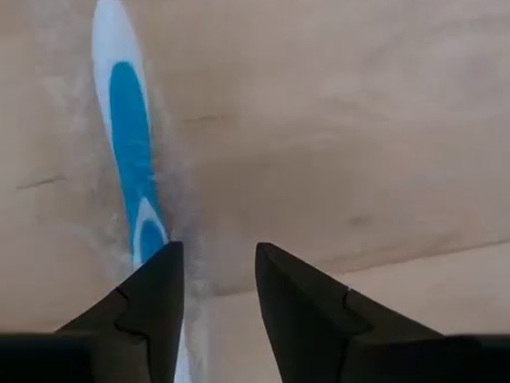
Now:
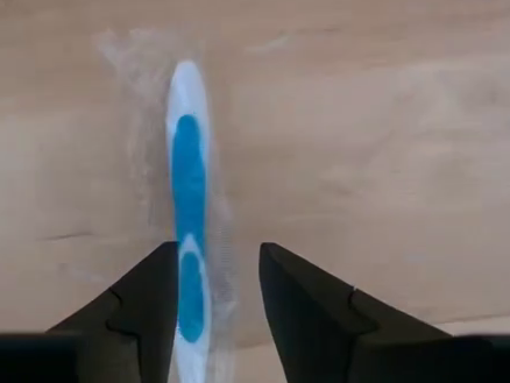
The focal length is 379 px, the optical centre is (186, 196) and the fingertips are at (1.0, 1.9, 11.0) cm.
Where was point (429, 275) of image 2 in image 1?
[450, 197]
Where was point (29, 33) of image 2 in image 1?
out of view
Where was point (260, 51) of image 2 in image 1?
out of view
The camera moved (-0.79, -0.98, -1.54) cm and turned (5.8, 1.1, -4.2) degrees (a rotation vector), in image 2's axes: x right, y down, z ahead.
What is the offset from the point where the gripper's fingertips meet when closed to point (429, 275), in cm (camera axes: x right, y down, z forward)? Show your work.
Match in image 1: (450, 197)
Lens distortion: small
Without the rotation = (450, 197) rotated by (-5.8, -1.1, 4.2) degrees = (439, 254)
Parallax in y = 254 - 275 = -21 px
Pixels from centre = 254 - 196 = 58 px
Depth = (focal length × move down - pixels from centre × move ahead) / parallax = (379 × (-0.98) - 58 × (-1.54)) / (-21) = (-371.42 - (-89.32)) / (-21) = -282.1 / (-21) = 13.4 cm
Right of the camera = (x - centre x) × depth / focal length = (429 - 186) × 13.4 / 379 = 8.6 cm
Down from the camera = (y - centre y) × depth / focal length = (275 - 196) × 13.4 / 379 = 2.8 cm
From the fingertips = (right, down, depth) - fingertips = (8.6, 2.8, 13.4) - (1.0, 1.9, 11.0) = (7.6, 0.9, 2.4) cm
Between the fingers? no
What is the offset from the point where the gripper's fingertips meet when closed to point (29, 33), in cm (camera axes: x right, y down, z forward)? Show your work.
Match in image 1: out of view, so can't triangulate
Depth ≈ 11.7 cm
Right of the camera = (x - centre x) × depth / focal length = (29 - 186) × 11.7 / 379 = -4.8 cm
Down from the camera = (y - centre y) × depth / focal length = (33 - 196) × 11.7 / 379 = -5.0 cm
From the fingertips = (right, down, depth) - fingertips = (-4.8, -5.0, 11.7) - (1.0, 1.9, 11.0) = (-5.8, -6.9, 0.7) cm
Between the fingers? no
